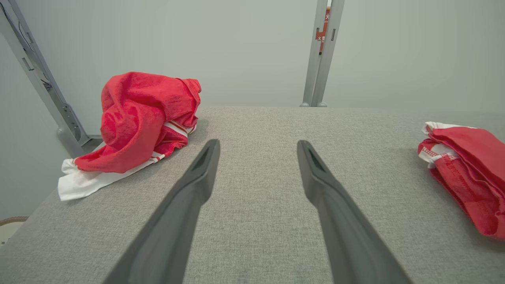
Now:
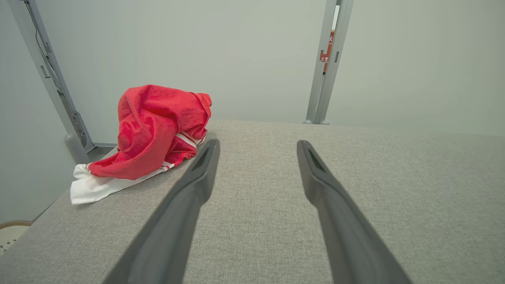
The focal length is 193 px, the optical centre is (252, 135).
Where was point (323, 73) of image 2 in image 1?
[320, 53]
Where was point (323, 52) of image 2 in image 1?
[319, 30]
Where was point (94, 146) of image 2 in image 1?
[89, 138]
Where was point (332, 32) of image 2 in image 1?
[328, 9]
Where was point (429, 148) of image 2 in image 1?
hidden
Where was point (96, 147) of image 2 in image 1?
[91, 139]
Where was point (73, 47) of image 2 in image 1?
[56, 36]
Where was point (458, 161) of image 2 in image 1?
hidden
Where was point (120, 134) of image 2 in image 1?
[103, 126]
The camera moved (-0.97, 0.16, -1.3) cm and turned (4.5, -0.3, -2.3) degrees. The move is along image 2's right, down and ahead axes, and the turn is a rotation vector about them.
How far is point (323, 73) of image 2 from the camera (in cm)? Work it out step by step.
Same point in image 1: (320, 53)
Lens distortion: small
Corrected for the turn = (320, 53) rotated by (-4.5, 0.3, 2.3) degrees = (322, 73)
Disparity in x = 322 - 323 = -1 px, too small to triangulate
Depth by eye ~ 68.8 cm
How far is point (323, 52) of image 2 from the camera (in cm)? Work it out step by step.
Same point in image 1: (319, 30)
Lens distortion: small
Corrected for the turn = (319, 30) rotated by (-4.5, 0.3, 2.3) degrees = (321, 51)
Disparity in x = 321 - 323 = -2 px, too small to triangulate
Depth by eye ~ 64.5 cm
